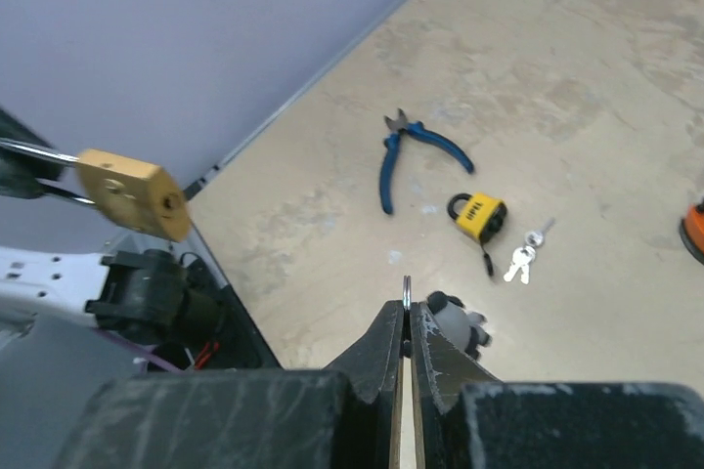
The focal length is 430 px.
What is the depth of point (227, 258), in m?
0.583
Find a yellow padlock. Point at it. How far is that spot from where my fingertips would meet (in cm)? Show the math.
Where the fingertips would meet: pixel (408, 315), depth ≈ 14.8 cm
Yellow padlock: pixel (479, 216), depth ≈ 44.6 cm
Forward = object depth - fingertip depth = 44.6 - 14.8 = 29.8 cm
Right of the fingertips ≈ 7.1 cm
Down from the fingertips ≈ -5.1 cm
Total distance = √(forward² + right² + down²) = √(29.8² + 7.1² + (-5.1)²) = 31.1 cm
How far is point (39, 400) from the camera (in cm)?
57.4
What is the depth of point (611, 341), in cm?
38.2
